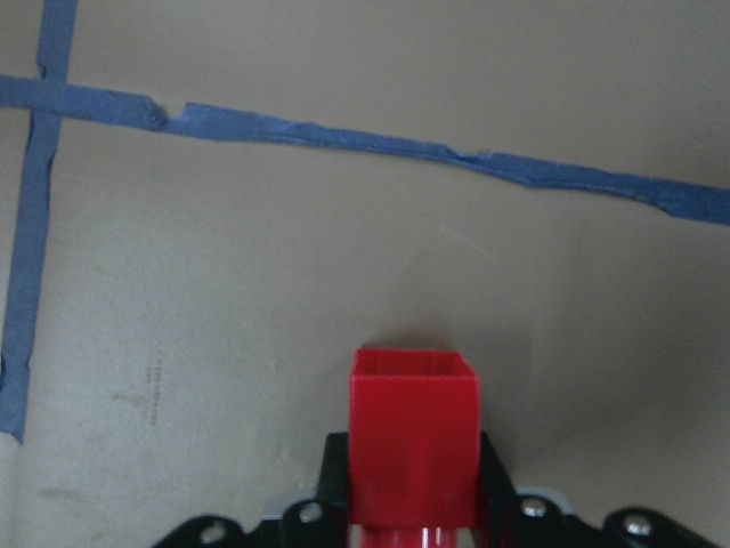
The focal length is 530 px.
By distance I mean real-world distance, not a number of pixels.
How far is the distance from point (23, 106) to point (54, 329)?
0.223 ft

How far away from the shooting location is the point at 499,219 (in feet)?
0.505

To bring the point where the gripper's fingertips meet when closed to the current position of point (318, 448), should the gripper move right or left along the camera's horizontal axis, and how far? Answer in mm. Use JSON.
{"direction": "left", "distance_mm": 27}

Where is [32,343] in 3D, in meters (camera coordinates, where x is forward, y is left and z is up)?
(0.165, 0.104, -0.021)

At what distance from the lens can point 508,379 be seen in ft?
0.515

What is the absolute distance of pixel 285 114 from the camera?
0.155 metres

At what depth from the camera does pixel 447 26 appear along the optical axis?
150 mm

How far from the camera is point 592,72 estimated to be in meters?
0.149

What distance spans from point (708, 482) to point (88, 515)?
0.625 feet

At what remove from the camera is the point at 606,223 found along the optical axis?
0.499ft

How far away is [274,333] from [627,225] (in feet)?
0.354

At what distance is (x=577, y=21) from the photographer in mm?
148

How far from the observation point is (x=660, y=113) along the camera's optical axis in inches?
5.86

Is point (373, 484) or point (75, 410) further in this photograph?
point (75, 410)

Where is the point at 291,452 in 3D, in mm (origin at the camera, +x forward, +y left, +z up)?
(162, 23, -55)

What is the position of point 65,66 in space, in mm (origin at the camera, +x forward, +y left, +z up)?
(157, 90, 62)

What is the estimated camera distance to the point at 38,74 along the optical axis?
0.158m

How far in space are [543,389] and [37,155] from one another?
6.58 inches

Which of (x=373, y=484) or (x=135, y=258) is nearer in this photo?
(x=373, y=484)

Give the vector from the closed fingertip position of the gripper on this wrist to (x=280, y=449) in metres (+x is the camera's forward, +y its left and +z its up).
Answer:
(0.002, 0.038, 0.004)

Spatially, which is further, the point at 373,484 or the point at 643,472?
the point at 643,472

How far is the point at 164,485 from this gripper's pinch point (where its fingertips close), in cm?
7.6

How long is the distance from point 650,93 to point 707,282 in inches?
2.22

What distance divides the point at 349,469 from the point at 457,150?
9.2 cm
